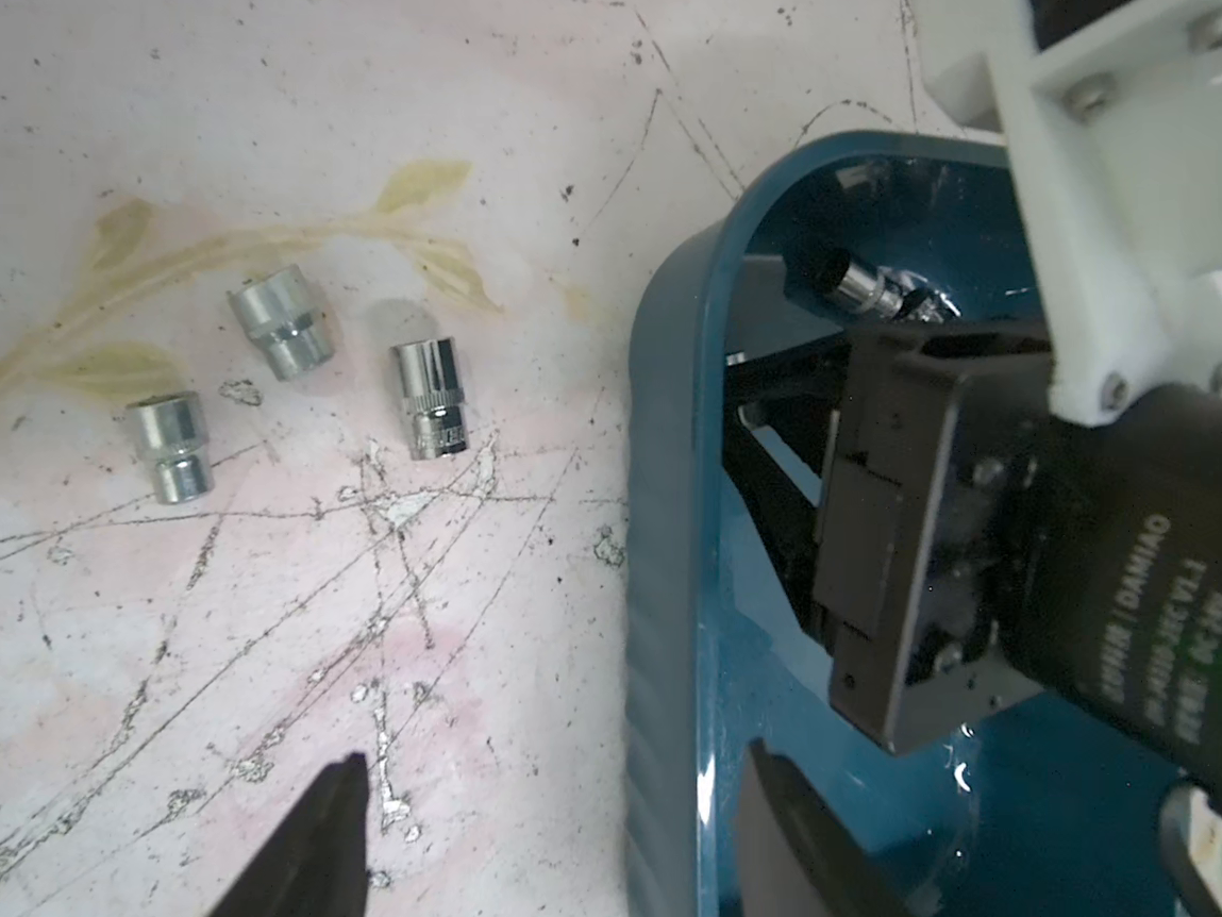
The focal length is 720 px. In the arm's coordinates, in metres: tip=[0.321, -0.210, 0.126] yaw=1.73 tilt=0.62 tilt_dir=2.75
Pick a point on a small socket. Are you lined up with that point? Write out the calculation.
Small socket: pixel (170, 433)
Spot straight below the gripper: (421, 612)
Offset right in the image ≈ -0.060 m
Offset up in the image ≈ 0.047 m
Image right, in the arm's axes = (cos(yaw), sin(yaw)) = (cos(1.73), sin(1.73)) = (-0.159, 0.987)
Image up, in the arm's axes = (-sin(yaw), cos(yaw)) = (-0.987, -0.159)
Move = offset right · image right + offset up · image up = -0.060 · (-0.159, 0.987) + 0.047 · (-0.987, -0.159) = (-0.037, -0.067) m
New position = tip + move = (0.321, -0.210) + (-0.037, -0.067) = (0.284, -0.277) m
Distance to move = √((-0.037)² + (-0.067)²) = 0.077 m
Lined up (within 0.02 m)? 0.077 ≥ 0.02, so no
